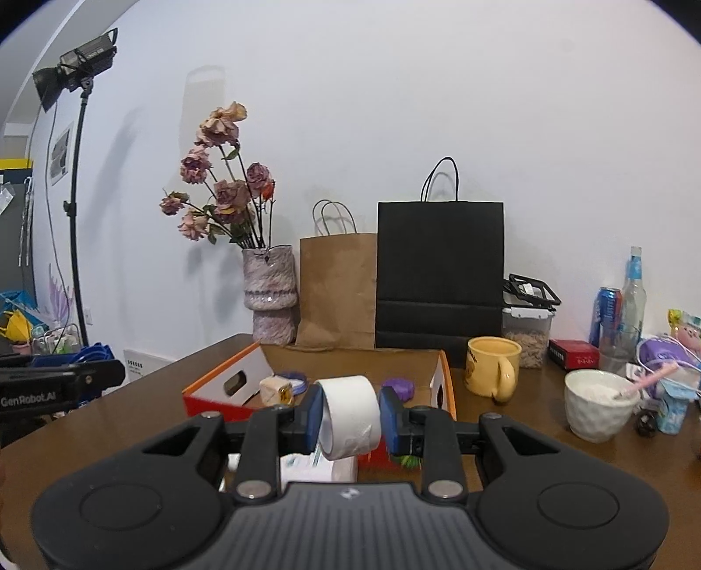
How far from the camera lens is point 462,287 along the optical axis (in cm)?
58.7

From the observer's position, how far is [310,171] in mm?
756

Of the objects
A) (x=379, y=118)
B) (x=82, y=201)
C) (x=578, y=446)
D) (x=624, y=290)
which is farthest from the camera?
(x=82, y=201)

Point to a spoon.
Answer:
(654, 377)

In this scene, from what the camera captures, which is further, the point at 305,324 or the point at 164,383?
the point at 305,324

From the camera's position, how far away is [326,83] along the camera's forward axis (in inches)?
26.96

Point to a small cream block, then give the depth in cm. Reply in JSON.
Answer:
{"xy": [275, 389], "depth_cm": 45.6}

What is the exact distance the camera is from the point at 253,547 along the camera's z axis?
0.040 meters

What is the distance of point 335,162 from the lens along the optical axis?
0.730 metres

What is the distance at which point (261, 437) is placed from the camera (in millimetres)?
77

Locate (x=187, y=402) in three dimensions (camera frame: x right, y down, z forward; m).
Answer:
(-0.206, 0.107, 0.361)

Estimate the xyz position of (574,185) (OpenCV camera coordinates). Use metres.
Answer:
(0.490, -0.290, 0.555)

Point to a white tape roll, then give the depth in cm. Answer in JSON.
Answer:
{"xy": [349, 415], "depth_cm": 12.5}

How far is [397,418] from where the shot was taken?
0.336 feet

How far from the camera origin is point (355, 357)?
1.777ft

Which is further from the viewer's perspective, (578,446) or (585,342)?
(585,342)

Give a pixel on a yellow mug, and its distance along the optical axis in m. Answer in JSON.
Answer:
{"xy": [493, 366], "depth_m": 0.470}

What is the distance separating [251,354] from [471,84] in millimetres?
748

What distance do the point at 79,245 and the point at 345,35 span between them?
158.3cm

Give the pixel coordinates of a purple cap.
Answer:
(399, 387)

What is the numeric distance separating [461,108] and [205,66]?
2.816 feet

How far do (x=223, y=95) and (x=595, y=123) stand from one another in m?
1.036

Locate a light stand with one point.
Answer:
(73,208)
